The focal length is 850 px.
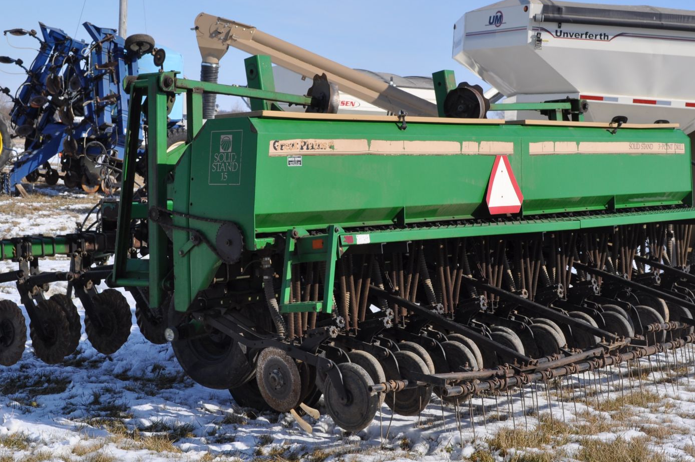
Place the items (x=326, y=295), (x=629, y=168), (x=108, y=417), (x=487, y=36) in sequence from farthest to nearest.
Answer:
(x=487, y=36) > (x=629, y=168) > (x=108, y=417) > (x=326, y=295)

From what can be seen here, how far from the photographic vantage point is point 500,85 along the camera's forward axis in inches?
428

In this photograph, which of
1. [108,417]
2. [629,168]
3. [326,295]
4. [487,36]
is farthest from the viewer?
[487,36]

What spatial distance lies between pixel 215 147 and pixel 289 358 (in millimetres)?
1253

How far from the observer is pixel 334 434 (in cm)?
498

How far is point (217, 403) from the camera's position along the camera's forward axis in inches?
224

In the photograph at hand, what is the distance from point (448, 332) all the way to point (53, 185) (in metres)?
15.4

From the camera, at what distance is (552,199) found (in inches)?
236

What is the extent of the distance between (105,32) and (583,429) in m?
13.7

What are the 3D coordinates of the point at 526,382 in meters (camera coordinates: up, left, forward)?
(-0.84, -0.99, 4.63)

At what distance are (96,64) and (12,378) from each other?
35.4 feet

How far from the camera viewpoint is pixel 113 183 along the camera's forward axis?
15.0 m

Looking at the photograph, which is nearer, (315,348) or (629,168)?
(315,348)

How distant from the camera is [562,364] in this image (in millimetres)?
4854

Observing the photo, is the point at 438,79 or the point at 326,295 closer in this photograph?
the point at 326,295

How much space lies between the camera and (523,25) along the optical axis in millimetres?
9805

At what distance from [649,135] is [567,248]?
126 cm

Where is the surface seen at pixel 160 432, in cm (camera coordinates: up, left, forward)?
(-120, 111, 508)

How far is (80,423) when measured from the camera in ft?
17.1

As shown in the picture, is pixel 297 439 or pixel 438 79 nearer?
pixel 297 439

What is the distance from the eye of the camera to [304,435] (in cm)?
499

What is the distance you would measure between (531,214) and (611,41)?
15.6 feet

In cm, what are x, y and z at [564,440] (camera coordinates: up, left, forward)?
(-119, -123, 475)
